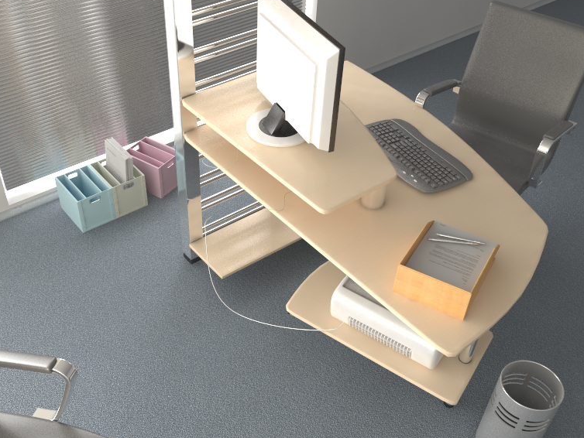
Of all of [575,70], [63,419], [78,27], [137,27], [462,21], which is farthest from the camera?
[462,21]

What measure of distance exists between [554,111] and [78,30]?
217 centimetres

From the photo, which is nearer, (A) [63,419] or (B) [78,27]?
(A) [63,419]

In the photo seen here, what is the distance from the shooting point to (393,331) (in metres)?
2.45

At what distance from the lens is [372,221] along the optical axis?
2.38 meters

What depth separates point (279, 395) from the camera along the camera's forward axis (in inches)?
106

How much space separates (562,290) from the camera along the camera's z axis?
3.21m

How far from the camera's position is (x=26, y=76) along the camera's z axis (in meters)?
3.18

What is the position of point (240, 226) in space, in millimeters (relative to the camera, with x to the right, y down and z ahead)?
(-243, 35, 3231)

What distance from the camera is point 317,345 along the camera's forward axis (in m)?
2.88

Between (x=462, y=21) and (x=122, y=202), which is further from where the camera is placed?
(x=462, y=21)

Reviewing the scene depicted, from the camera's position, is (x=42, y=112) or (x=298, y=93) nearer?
(x=298, y=93)

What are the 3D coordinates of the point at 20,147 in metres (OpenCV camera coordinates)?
(-1.34, -0.35, 3.35)

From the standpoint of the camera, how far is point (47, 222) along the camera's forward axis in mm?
3389

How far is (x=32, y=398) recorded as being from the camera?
8.53ft

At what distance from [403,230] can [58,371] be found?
3.95 ft

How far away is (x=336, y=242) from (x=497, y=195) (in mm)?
660

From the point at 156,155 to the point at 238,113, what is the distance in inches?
46.0

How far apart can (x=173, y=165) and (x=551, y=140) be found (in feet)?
5.98

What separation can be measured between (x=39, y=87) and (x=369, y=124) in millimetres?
1596

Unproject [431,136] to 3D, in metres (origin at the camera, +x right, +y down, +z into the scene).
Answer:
(0.56, -0.33, 2.80)

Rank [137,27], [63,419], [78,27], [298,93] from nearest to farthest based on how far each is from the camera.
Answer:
1. [298,93]
2. [63,419]
3. [78,27]
4. [137,27]

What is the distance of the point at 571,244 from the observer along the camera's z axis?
3463 millimetres
